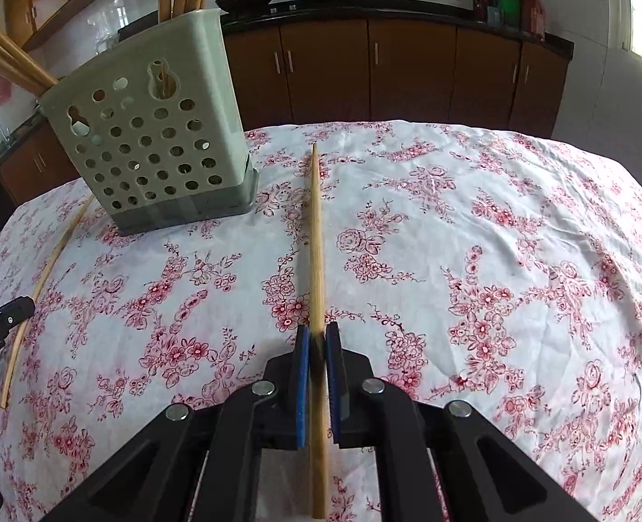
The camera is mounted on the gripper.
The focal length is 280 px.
Find which of point (147, 340) and point (336, 35) lies farther from the camera.
point (336, 35)
does point (91, 138) sit closer to the lens than point (387, 92) does
Yes.
Judging from the image, how far is point (188, 309) from point (340, 157) in centimeters? Digits only.
17.6
